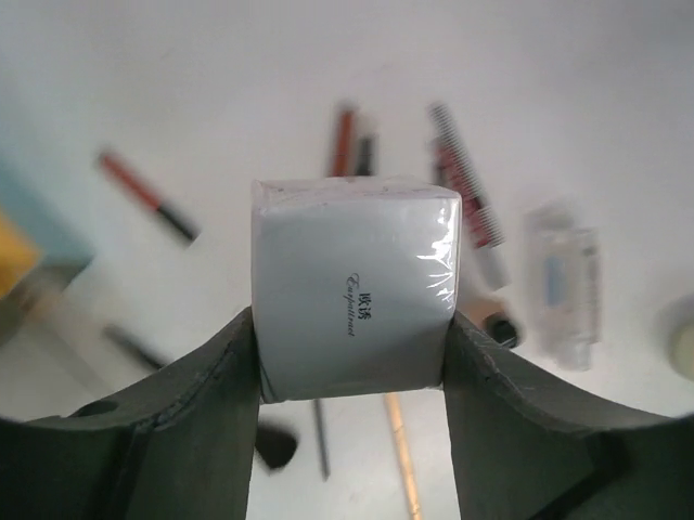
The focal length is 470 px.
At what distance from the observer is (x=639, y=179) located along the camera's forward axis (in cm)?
40.5

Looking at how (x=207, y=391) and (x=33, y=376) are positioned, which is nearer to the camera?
(x=207, y=391)

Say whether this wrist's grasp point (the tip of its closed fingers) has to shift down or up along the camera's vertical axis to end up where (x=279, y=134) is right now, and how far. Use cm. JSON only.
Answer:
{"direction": "up", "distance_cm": 12.7}

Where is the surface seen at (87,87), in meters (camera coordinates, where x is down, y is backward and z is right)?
(-0.149, -0.404, -0.223)

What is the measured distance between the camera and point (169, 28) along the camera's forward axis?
40.4 cm

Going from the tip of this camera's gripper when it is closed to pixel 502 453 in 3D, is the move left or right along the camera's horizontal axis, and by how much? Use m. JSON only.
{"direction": "right", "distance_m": 0.025}

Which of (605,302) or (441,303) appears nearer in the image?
(441,303)

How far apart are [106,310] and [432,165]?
1.008 ft

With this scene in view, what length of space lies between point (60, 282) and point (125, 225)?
0.224 feet

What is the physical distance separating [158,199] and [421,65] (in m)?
0.255

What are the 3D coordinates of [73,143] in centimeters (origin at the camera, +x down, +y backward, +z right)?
(-10.0, -40.3, -23.5)

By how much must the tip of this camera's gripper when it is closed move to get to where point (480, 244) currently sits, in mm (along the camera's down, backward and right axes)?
(-32, -249, 113)

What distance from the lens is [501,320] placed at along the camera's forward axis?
321 millimetres

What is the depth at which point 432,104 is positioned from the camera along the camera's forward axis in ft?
1.329

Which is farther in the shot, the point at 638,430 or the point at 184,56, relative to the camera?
the point at 184,56

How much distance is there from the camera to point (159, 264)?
0.403m

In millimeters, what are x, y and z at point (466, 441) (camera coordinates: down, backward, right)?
(42, -107, 28)

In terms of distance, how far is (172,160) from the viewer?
1.325 ft

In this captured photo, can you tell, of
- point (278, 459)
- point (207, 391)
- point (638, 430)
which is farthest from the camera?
point (278, 459)

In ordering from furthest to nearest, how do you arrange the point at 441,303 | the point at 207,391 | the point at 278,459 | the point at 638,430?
the point at 278,459 → the point at 441,303 → the point at 207,391 → the point at 638,430

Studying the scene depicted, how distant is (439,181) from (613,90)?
176 mm

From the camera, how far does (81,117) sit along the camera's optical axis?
1.324 feet

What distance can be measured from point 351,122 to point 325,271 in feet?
1.003

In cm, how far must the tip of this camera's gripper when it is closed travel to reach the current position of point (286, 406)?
28.1

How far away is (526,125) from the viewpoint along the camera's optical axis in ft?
1.329

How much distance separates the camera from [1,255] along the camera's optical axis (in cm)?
28.7

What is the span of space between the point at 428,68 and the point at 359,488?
1.218 ft
